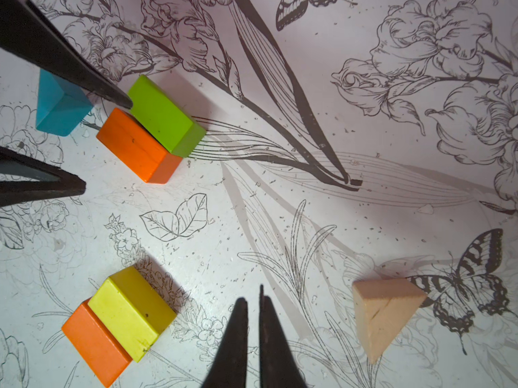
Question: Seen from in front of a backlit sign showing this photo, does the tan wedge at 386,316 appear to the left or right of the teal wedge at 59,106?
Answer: Right.

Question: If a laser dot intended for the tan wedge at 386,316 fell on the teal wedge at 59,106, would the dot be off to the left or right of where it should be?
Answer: Left.

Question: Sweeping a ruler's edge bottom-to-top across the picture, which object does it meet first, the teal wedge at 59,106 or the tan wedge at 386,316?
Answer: The tan wedge.

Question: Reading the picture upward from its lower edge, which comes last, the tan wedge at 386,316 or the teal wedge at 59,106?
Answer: The teal wedge.

